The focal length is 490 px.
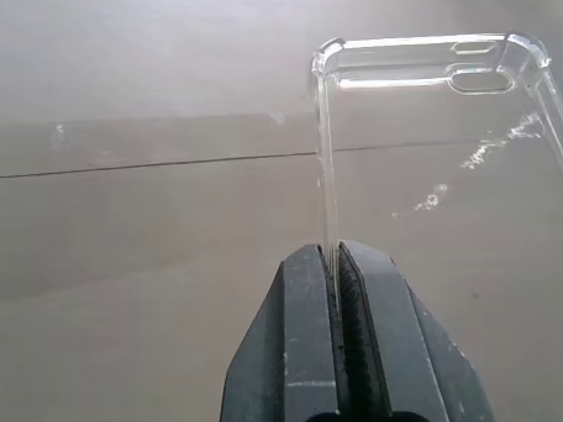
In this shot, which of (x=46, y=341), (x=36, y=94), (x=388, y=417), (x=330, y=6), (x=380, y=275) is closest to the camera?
(x=388, y=417)

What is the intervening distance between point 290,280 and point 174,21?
0.590ft

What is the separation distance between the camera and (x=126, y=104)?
0.182 meters

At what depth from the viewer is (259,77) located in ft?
0.724

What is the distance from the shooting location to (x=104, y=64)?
7.43 inches

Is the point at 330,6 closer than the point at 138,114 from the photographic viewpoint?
No

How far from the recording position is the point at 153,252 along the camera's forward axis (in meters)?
0.151

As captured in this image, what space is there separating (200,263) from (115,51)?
98 millimetres

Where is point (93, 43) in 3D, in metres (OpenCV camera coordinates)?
(-0.074, -0.065, 0.193)

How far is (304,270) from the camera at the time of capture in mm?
79

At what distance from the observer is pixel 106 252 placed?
14.5cm

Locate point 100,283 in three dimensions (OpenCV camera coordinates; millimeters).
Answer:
(-52, 21, 138)

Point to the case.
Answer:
[446,143]

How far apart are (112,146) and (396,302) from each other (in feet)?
0.422

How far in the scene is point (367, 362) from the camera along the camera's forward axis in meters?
0.062

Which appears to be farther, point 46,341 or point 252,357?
point 46,341

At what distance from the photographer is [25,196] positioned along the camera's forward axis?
14.5cm

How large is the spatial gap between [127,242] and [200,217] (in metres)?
0.027
